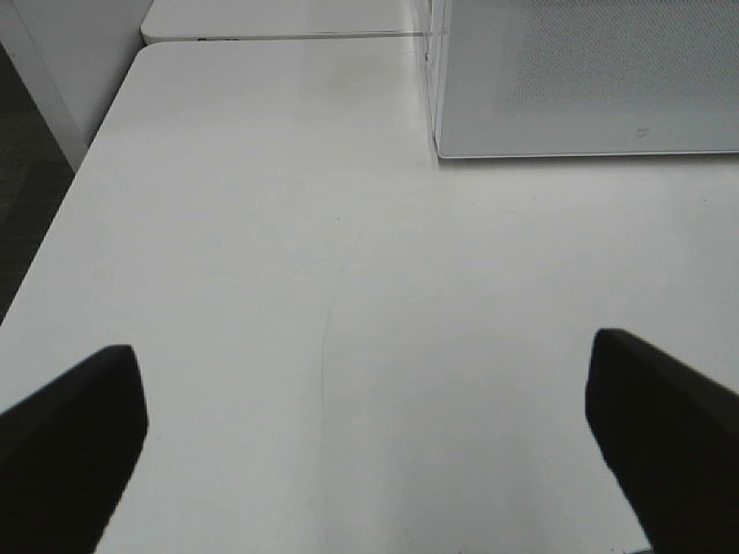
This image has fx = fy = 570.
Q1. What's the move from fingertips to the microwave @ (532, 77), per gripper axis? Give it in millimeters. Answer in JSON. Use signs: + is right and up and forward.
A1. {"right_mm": 141, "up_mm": 39, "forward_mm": 386}

